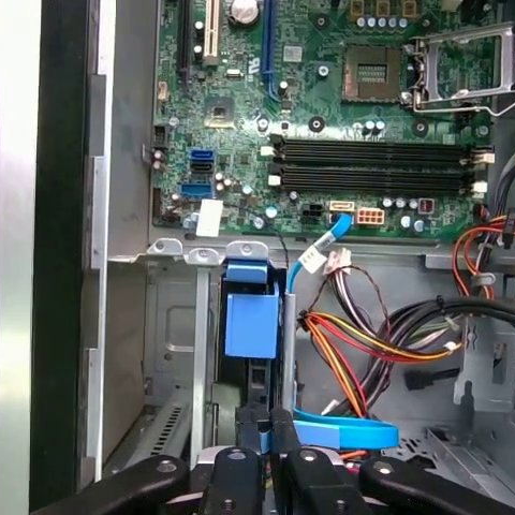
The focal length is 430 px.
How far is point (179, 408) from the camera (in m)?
0.312
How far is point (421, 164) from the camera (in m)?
0.302
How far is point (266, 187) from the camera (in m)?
0.312
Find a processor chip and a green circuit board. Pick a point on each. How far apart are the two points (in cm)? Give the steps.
Processor chip: pixel (372, 67), depth ~ 30.6 cm
Green circuit board: pixel (220, 109), depth ~ 31.3 cm
Offset in the image plane ~ 11.5 cm
Depth offset = 31.3 - 30.6 = 0.7 cm
Distance = sqrt(offset in the image plane**2 + depth offset**2) = sqrt(11.5**2 + 0.7**2) = 11.5 cm
